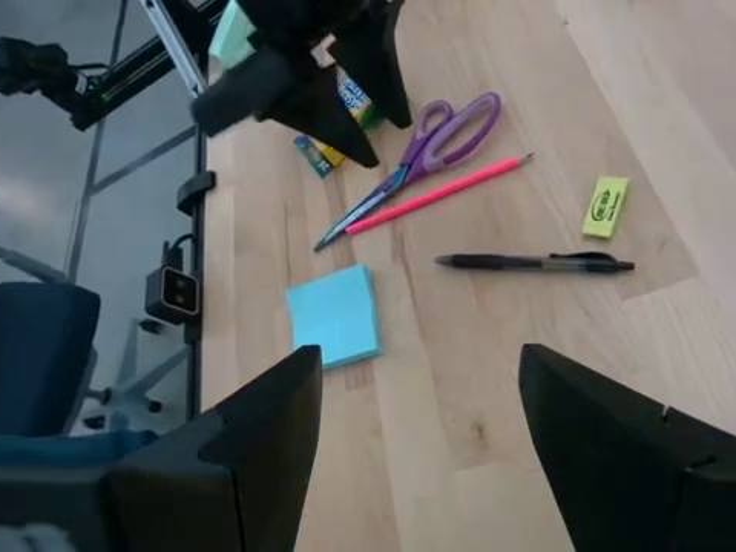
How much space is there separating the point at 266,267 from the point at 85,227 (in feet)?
7.253

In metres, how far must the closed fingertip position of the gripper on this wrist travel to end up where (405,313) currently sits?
0.289

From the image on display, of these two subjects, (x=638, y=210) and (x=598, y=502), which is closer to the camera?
(x=598, y=502)

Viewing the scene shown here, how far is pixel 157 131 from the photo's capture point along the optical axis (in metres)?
2.345

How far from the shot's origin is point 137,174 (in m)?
2.277

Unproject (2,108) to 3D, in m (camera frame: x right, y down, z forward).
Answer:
(-2.540, -1.165, 3.431)

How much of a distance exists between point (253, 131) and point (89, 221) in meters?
2.087

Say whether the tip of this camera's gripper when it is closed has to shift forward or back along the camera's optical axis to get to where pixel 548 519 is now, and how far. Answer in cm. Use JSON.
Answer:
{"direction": "forward", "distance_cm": 18.7}

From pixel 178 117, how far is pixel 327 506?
7.457 feet

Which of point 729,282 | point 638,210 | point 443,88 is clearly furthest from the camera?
point 443,88

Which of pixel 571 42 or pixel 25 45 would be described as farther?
pixel 25 45

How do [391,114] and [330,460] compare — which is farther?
[330,460]

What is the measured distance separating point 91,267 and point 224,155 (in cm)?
187.0

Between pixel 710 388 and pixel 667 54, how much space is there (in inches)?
9.87

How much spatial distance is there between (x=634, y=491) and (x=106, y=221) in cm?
251.7

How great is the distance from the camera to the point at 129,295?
1.938 m

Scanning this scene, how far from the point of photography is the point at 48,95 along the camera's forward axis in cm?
75.5

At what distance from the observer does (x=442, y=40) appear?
49.2 centimetres

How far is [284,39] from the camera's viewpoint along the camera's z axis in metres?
0.267

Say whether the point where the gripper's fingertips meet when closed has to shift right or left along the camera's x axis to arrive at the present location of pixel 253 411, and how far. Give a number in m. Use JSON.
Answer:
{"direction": "left", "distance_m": 0.028}

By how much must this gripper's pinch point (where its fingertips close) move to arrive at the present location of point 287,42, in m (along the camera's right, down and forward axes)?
(-0.055, -0.145, 0.158)

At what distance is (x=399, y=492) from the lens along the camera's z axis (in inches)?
13.65

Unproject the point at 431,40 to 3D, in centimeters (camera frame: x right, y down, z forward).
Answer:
(6.4, -23.7, 49.9)

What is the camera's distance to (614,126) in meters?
0.370

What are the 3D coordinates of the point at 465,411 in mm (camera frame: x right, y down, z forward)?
(68, 95, 345)

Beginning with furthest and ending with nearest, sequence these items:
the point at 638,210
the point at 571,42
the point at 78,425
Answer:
the point at 78,425
the point at 571,42
the point at 638,210

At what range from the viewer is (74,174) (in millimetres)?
2574
